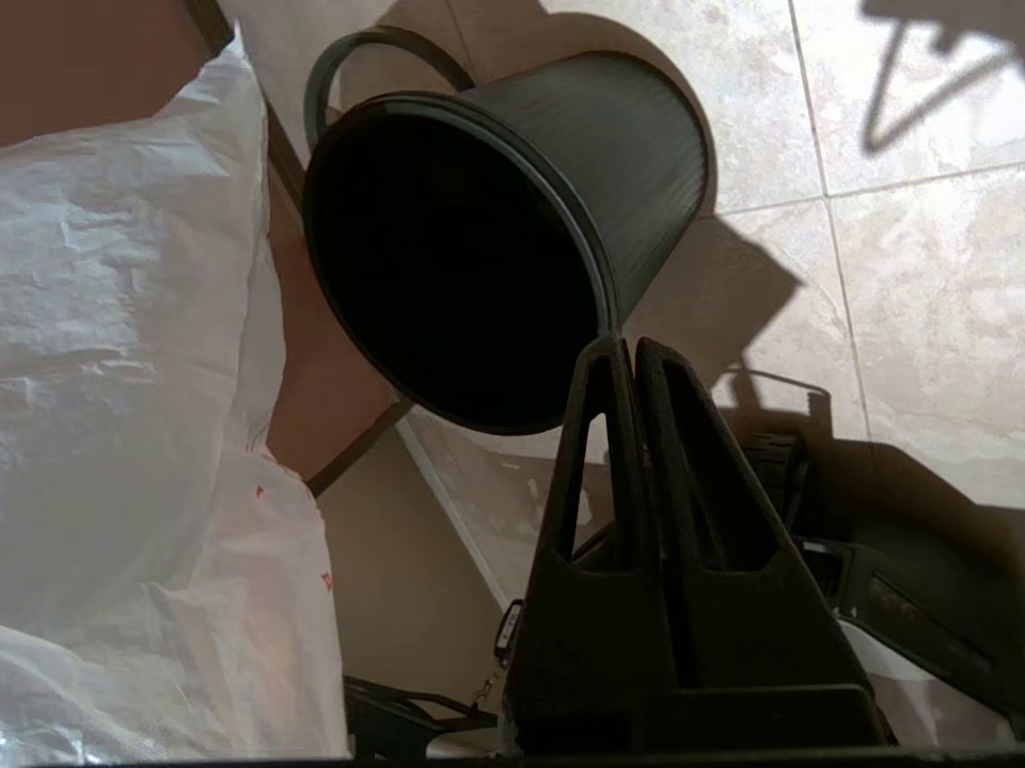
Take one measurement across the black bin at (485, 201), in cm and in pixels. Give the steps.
Real span ≈ 22.0 cm
Edge pixels: (348, 112), (636, 300)
Span in the image = √((636 - 348)² + (300 - 112)²) = 344 px
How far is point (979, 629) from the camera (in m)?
0.578
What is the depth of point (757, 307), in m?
0.693
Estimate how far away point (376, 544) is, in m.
1.063
